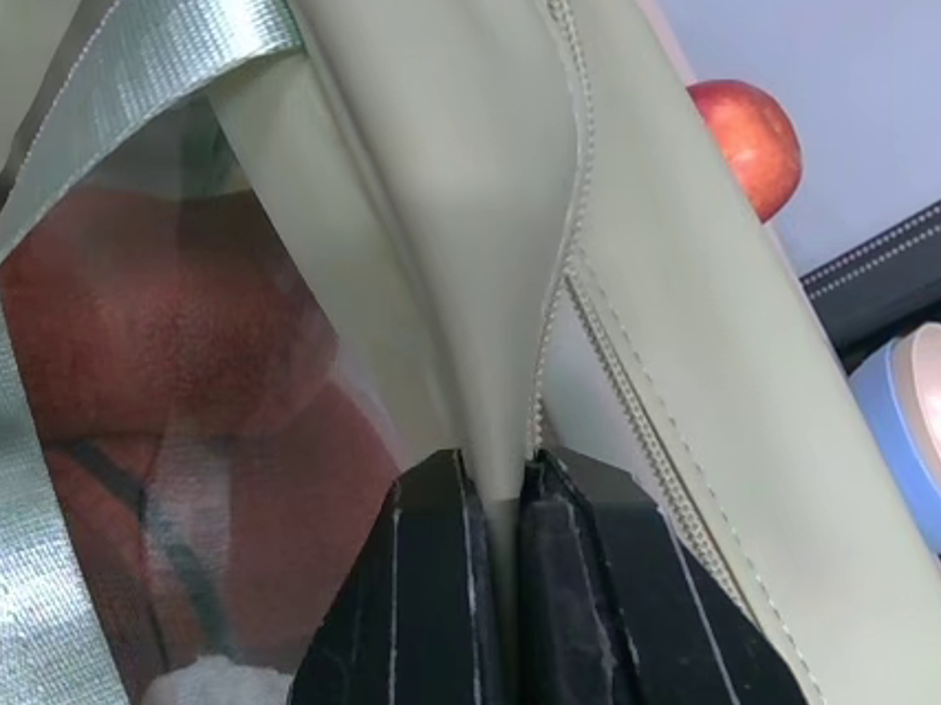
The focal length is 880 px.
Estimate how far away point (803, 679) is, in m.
0.107
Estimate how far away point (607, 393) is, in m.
0.112
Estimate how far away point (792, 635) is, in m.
0.109
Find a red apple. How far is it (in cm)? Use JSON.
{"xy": [756, 137], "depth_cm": 45.3}
